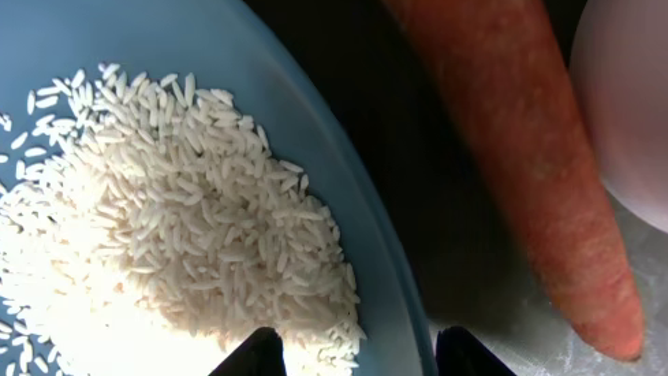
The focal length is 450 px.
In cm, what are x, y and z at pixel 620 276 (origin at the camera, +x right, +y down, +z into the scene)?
(5.7, 1.8, 8.5)

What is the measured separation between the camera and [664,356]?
0.100 m

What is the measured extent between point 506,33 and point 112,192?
102 millimetres

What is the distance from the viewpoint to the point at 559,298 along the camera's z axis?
88 mm

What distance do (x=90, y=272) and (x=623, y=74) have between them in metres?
0.136

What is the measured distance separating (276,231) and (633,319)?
80mm

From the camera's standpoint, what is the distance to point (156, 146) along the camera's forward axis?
116 mm

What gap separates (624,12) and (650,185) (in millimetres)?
31

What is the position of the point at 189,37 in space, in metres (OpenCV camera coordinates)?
(-0.034, -0.035, 0.106)

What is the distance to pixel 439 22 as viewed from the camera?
0.078 metres

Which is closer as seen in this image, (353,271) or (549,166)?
(549,166)

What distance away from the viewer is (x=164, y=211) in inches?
4.57

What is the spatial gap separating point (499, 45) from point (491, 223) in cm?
4.5

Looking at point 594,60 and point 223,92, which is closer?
point 594,60

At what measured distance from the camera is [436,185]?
0.107 meters

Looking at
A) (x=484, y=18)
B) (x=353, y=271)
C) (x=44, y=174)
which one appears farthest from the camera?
(x=44, y=174)

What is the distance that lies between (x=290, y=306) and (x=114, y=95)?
0.235 feet

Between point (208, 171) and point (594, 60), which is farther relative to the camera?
point (208, 171)

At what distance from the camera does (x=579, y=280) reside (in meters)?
0.085

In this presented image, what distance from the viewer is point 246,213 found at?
0.364ft

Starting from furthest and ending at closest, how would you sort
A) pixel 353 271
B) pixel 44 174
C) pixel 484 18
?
1. pixel 44 174
2. pixel 353 271
3. pixel 484 18

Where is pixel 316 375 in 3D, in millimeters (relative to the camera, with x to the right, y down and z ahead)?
(-5, 49, 115)

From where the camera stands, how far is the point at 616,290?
85 mm
